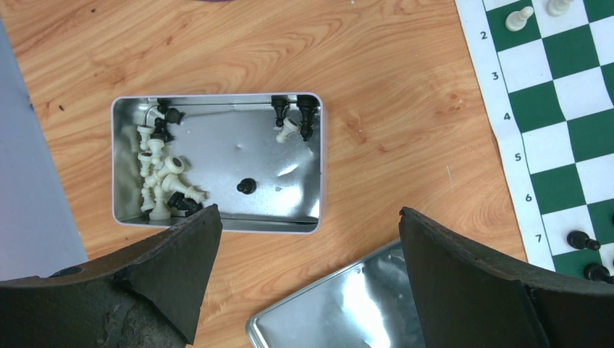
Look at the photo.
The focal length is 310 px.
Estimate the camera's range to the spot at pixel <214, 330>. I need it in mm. Looks like 325 millimeters.
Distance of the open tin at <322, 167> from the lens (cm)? That's 25.0 centimeters.
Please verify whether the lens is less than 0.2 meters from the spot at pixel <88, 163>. no
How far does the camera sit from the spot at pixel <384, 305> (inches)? I'd say 11.6 inches.
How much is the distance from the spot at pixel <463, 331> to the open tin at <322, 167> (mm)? It's about 174 millimeters.
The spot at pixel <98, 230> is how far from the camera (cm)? About 34.0 centimeters from the camera.
